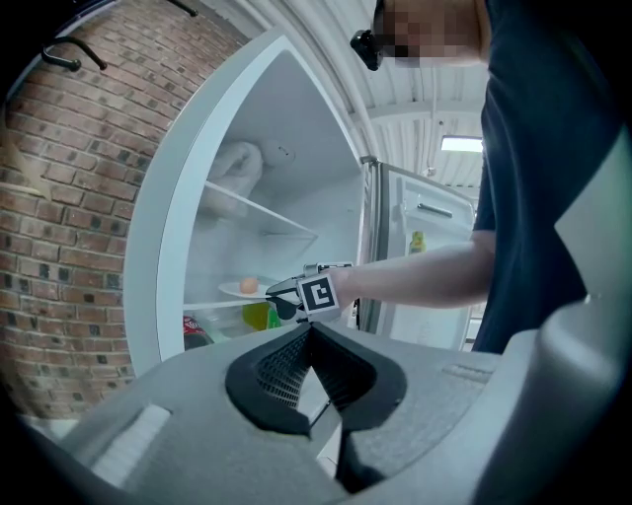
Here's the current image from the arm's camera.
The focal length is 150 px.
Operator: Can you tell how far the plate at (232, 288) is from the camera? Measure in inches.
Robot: ~12.5 inches.
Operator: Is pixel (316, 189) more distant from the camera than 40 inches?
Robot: No.
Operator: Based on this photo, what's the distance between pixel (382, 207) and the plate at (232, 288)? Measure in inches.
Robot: ~18.4 inches.
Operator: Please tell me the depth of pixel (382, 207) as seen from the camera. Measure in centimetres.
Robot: ~42.2 centimetres.
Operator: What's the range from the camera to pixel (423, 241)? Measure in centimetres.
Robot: ~35.0 centimetres.
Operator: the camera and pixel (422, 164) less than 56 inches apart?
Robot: No.
